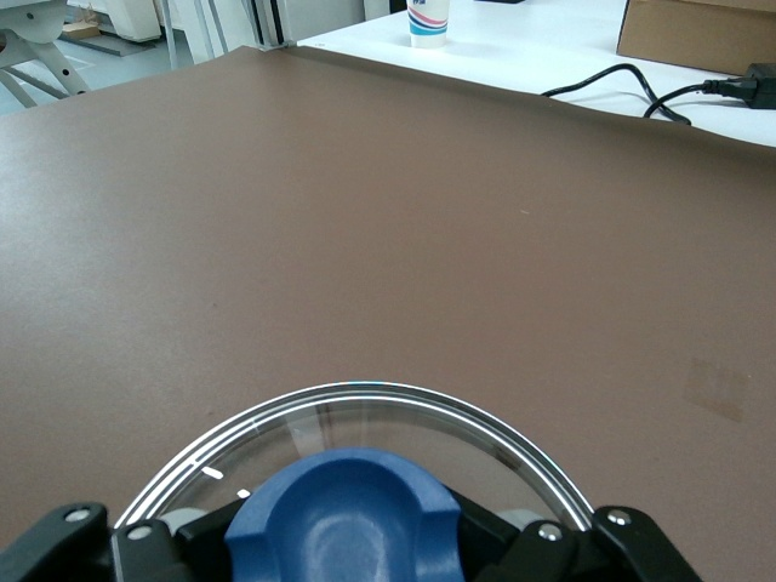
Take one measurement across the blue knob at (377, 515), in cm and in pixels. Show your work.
Physical span ≈ 5.4 cm
Edge pixels: (237, 515), (460, 515)
Span in pixels = 460 - 237 = 223 px
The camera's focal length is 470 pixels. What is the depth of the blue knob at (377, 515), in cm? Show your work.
Depth = focal length × physical span / span in pixels = 470 × 5.4 / 223 = 11.4 cm
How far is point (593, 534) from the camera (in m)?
0.103
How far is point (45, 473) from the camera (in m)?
0.193
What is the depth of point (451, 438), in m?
0.194
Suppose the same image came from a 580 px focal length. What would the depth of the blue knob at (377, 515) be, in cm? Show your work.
Depth = focal length × physical span / span in pixels = 580 × 5.4 / 223 = 14.0 cm
